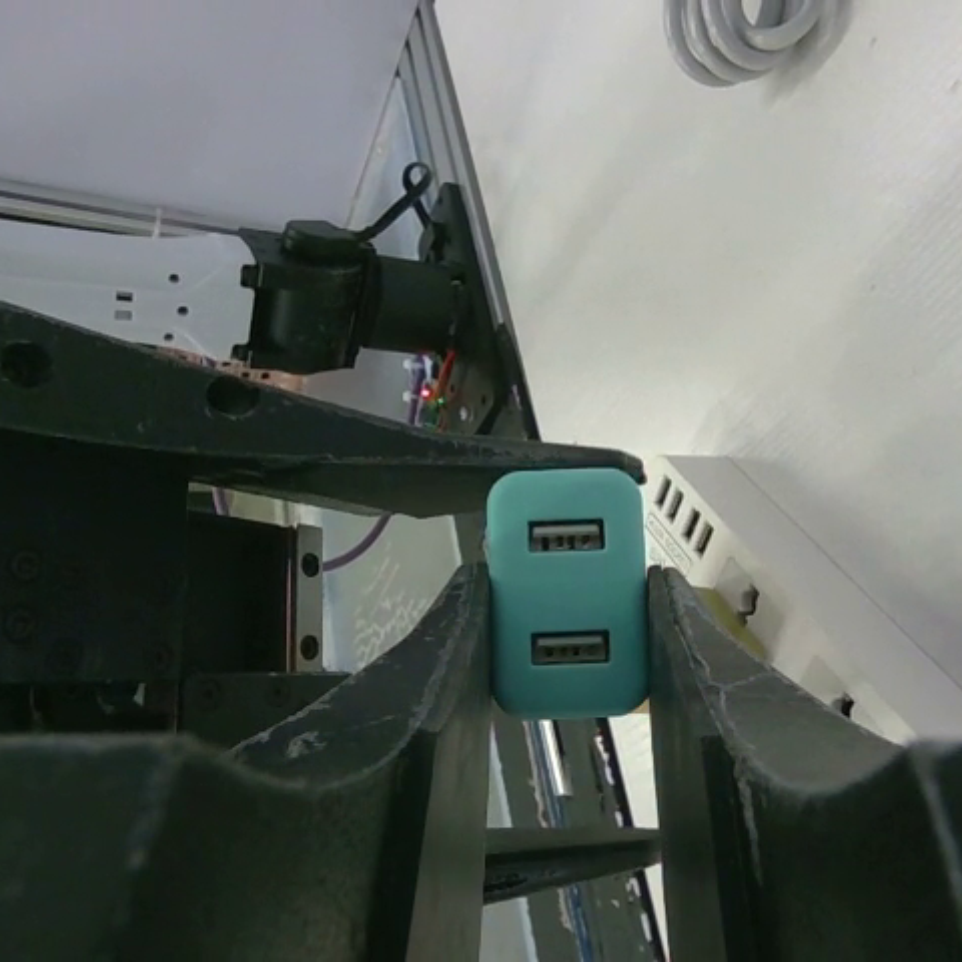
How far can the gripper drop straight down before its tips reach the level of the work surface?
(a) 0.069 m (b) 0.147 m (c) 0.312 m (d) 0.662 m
b

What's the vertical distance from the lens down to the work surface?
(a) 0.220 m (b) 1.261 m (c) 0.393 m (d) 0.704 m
a

